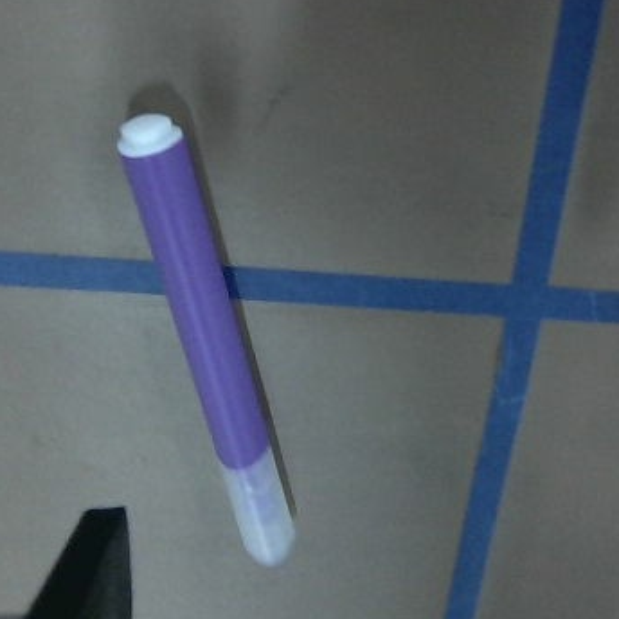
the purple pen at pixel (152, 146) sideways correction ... 0.050 metres left
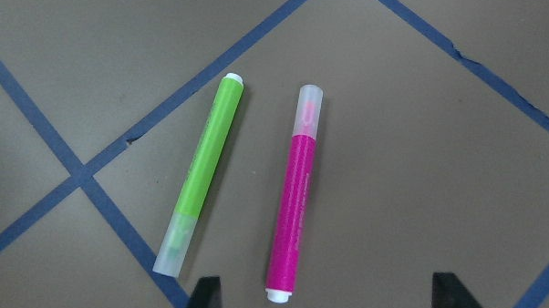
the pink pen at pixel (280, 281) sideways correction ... 0.019 metres left
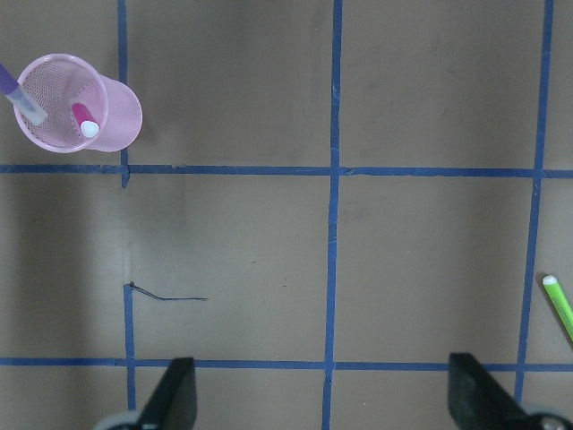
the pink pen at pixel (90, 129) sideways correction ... 0.189 metres left
